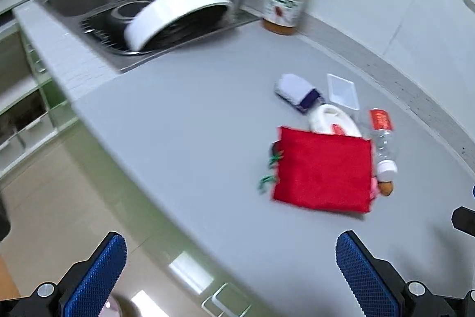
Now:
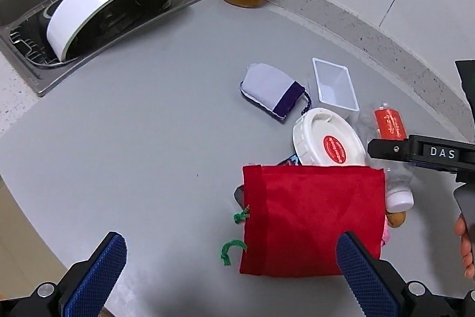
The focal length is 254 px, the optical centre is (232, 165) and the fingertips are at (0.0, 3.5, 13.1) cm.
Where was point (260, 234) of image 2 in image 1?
[289, 171]
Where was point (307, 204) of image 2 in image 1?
[320, 159]
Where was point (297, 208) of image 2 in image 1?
[313, 160]
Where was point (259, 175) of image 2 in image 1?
[290, 134]
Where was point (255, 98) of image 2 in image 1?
[285, 95]
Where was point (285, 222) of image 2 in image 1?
[305, 165]
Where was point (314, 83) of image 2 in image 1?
[328, 91]
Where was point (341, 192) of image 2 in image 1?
[343, 154]
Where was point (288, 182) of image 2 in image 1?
[308, 142]
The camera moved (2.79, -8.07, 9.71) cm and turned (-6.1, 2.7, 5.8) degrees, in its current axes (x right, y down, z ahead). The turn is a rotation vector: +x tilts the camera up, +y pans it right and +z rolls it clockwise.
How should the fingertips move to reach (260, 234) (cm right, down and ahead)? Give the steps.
Same point in image 1: (289, 171)
Lens distortion: small
With the camera's turn undone = (289, 171) rotated by (6.1, -2.7, -5.8) degrees = (276, 139)
Shift in y = 139 - 234 = -95 px
Pixels from centre = 139 - 165 = -26 px
Depth = (focal length * move down - pixels from centre * move ahead) / shift = (254 * (-8.07) - (-26) * 9.71) / (-95) = (-2049.78 - (-252.46)) / (-95) = -1797.32 / (-95) = 18.9 cm
Right of the camera ~ 2.2 cm
Down from the camera ~ 5.3 cm
From the fingertips = (right, down, depth) - fingertips = (2.2, 5.3, 18.9) - (0.0, 3.5, 13.1) = (2.2, 1.8, 5.8) cm
Would closing now pinch that exact spot? no
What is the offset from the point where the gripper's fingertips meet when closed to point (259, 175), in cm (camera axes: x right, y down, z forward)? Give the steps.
Same point in image 1: (290, 134)
Lens distortion: small
With the camera's turn undone = (290, 134) rotated by (6.1, -2.7, -5.8) degrees = (274, 101)
Shift in y = 101 - 175 = -74 px
Pixels from centre = 101 - 165 = -64 px
Depth = (focal length * move down - pixels from centre * move ahead) / shift = (254 * (-8.07) - (-64) * 9.71) / (-74) = (-2049.78 - (-621.44)) / (-74) = -1428.34 / (-74) = 19.3 cm
Right of the camera = (x - centre x) * depth / focal length = (259 - 232) * 19.3 / 254 = 2.1 cm
Down from the camera = (y - centre y) * depth / focal length = (175 - 165) * 19.3 / 254 = 0.8 cm
From the fingertips = (right, down, depth) - fingertips = (2.1, 0.8, 19.3) - (0.0, 3.5, 13.1) = (2.1, -2.7, 6.2) cm
Would closing now pinch that exact spot? no
